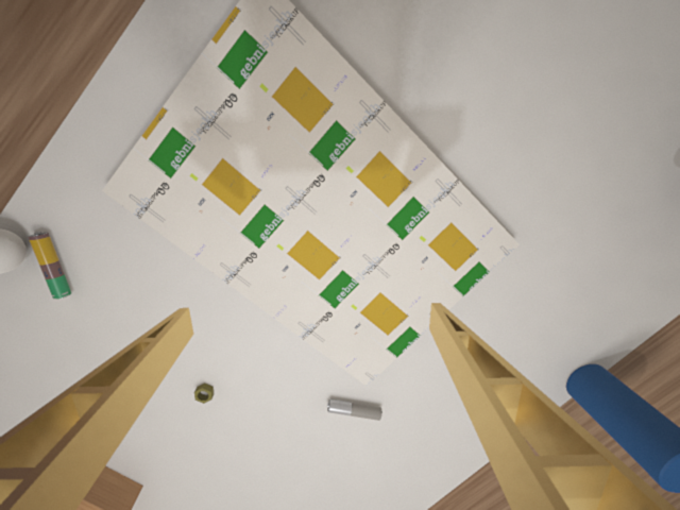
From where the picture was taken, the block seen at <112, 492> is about 27.6 cm away.
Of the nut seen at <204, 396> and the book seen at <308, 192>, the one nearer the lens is the book.
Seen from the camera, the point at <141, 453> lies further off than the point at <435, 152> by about 6.2 cm.
